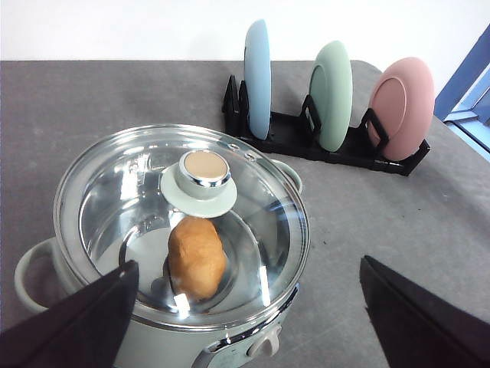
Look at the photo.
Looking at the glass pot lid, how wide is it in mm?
239
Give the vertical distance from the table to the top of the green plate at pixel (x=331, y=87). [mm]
203
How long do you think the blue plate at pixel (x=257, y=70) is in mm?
189
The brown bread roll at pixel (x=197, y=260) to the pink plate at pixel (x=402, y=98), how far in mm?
511
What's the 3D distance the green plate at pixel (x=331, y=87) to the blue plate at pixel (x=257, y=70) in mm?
135
